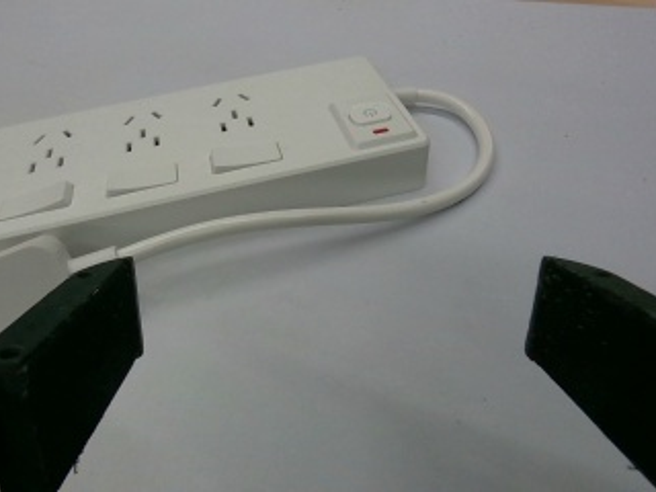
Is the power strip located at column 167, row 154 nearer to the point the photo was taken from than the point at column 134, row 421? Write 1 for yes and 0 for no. 0
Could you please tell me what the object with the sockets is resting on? The power strip is resting on a pale, plain flat surface.
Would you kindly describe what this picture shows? A white power strip with sockets and switches lies on a pale surface, its cord curving around in front of it, while two dark gripper fingers reach in from the lower left and right.
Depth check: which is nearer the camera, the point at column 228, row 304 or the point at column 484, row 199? the point at column 228, row 304
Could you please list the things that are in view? In view are a white power strip, its white cord, part of a white object at the left edge that the cord leads to, and two dark gripper fingers.
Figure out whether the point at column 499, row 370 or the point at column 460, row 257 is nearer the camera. the point at column 499, row 370
